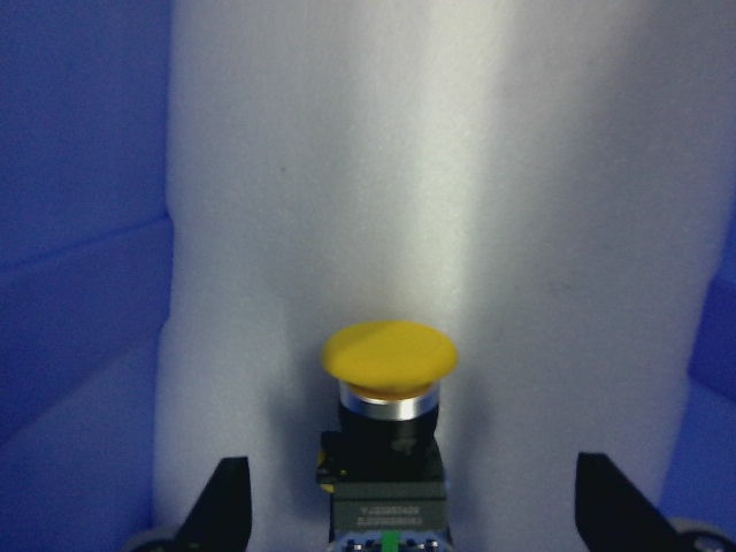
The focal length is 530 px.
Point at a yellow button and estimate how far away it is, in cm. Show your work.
Pixel: (384, 357)
Edge pixels: (323, 358), (457, 358)
Size in pixels = 457 - 323 = 134 px
Physical size ≈ 4.0 cm
Depth = focal length × physical size / size in pixels = 530 × 4.0 / 134 = 15.8 cm
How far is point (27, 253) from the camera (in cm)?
10.3
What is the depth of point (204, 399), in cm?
17.7
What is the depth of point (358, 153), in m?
0.162
